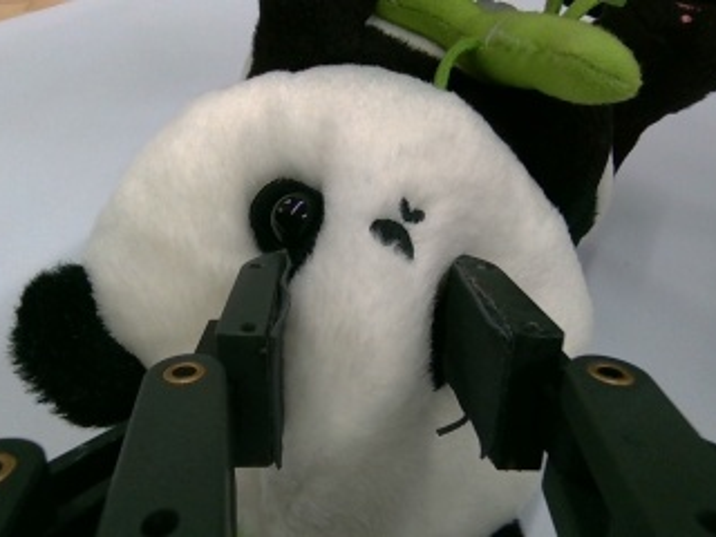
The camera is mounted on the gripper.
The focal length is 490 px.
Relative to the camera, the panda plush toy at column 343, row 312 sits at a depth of 4 inches.
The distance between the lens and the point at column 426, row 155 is 5 inches.
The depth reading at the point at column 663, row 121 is 14 inches.
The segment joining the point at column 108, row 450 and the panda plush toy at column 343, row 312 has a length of 2 inches.
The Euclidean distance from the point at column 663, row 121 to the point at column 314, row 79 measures 13 inches.
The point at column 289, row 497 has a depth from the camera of 4 inches.
